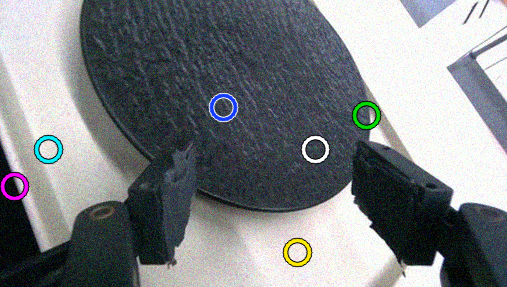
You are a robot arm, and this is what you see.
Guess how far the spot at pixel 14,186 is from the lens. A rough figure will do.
The camera is 0.11 m from the spot at pixel 14,186.
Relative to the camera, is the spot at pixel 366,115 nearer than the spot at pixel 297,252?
No.
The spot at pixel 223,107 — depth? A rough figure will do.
Somewhere near 0.17 m.
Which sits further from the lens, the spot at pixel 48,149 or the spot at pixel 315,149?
The spot at pixel 315,149, by depth.
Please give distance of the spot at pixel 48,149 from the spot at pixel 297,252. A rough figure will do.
approx 0.15 m
